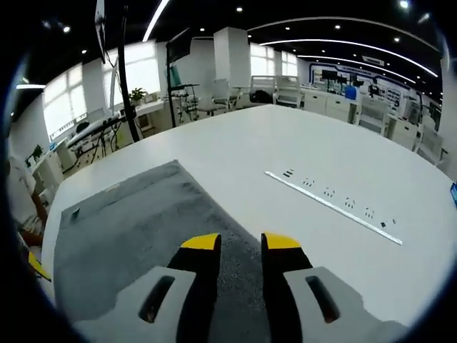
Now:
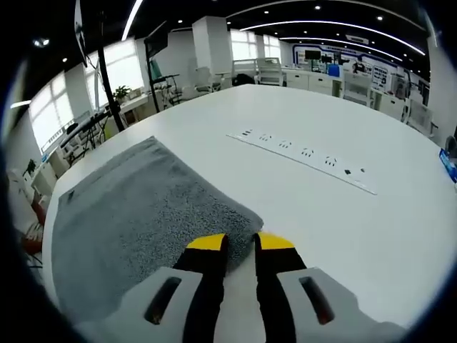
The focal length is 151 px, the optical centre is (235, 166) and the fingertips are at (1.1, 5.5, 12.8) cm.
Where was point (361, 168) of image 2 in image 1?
[392, 219]
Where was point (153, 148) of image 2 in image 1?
[176, 177]
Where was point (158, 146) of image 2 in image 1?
[182, 175]
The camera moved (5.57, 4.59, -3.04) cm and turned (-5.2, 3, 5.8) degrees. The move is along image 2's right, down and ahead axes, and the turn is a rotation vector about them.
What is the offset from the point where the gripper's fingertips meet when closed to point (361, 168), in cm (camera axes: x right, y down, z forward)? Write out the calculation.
In image 1: (392, 219)
Lens distortion: too large to triangulate
Estimated depth ~ 18.0 cm
Right of the camera ~ 20.3 cm
Down from the camera ~ 0.3 cm
Offset = (right, down, depth) - fingertips = (20.3, 0.3, 18.0) - (1.1, 5.5, 12.8) = (19.2, -5.2, 5.2) cm
Would closing now pinch that exact spot? no
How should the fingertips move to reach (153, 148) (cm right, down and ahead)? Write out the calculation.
In image 1: (176, 177)
Lens distortion: too large to triangulate
Estimated depth ~ 28.1 cm
Right of the camera ~ -17.0 cm
Down from the camera ~ -3.7 cm
Offset = (right, down, depth) - fingertips = (-17.0, -3.7, 28.1) - (1.1, 5.5, 12.8) = (-18.1, -9.2, 15.3) cm
Would closing now pinch that exact spot? no
